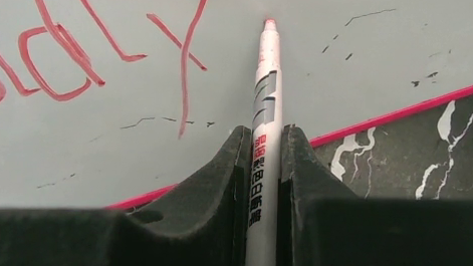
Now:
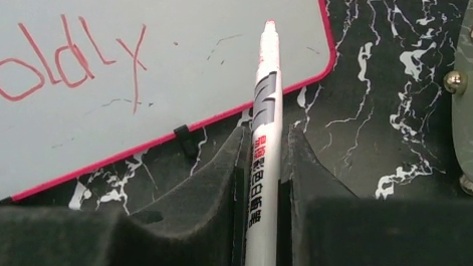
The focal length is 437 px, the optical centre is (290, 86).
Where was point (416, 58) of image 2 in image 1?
out of view
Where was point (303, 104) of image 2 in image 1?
[447, 136]
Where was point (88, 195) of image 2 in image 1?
hidden
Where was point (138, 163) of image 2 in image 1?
hidden
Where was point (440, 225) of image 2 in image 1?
on the gripper
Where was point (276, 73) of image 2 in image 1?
moved
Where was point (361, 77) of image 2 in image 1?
out of view
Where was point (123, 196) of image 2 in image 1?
hidden
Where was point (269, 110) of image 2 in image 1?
moved
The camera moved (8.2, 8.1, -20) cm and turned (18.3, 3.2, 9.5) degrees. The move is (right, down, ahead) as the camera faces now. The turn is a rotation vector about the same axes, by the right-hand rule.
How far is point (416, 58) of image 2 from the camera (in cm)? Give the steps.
Same point in image 1: out of view, so can't triangulate
Depth by eye ~ 48.8 cm
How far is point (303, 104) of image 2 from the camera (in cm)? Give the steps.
Same point in image 1: (447, 136)
Lens distortion: small
With the camera's turn undone = (447, 136) rotated by (-18.3, -3.2, -9.5) degrees = (450, 257)
Parallax in y = 257 - 104 = 153 px
Pixels from centre = 257 - 86 = 171 px
Depth = (focal length * move down - pixels from centre * move ahead) / parallax = (437 * 8.1 - 171 * (-20)) / 153 = (3539.7 - (-3420)) / 153 = 6959.7 / 153 = 45.5 cm
